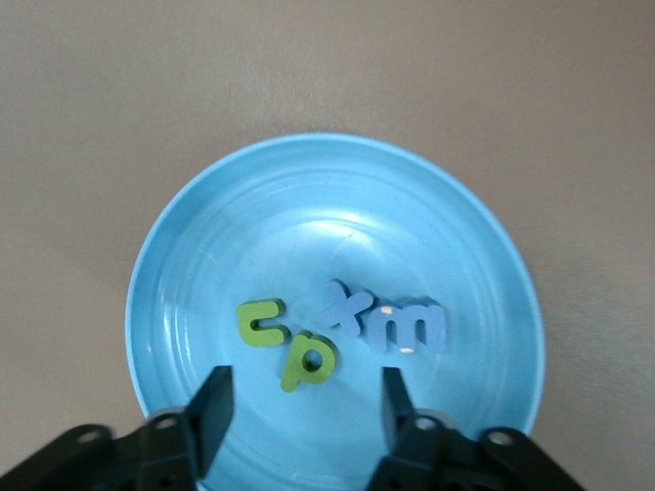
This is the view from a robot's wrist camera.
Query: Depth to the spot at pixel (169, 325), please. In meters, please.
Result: About 0.213 meters from the camera.
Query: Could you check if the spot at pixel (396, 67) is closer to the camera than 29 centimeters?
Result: Yes
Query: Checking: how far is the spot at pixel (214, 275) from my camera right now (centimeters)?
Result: The camera is 21.0 centimeters from the spot at pixel (214, 275).
